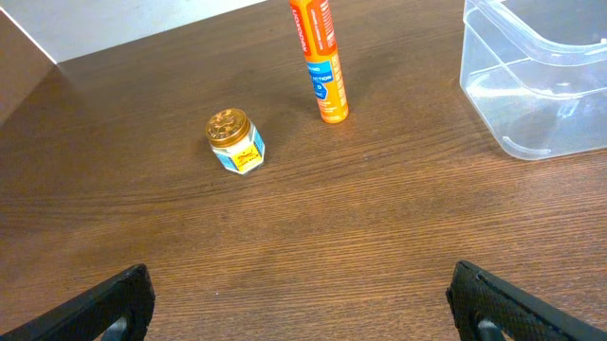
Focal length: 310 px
Camera depth of the container at pixel 534,77 relative to the orange tube: closer.
Horizontal move in the image needed to bring the orange tube to the container at pixel 534,77: right.
In this shot, the vertical image direction of the container at pixel 534,77 with respect to the small gold-lidded jar is up.
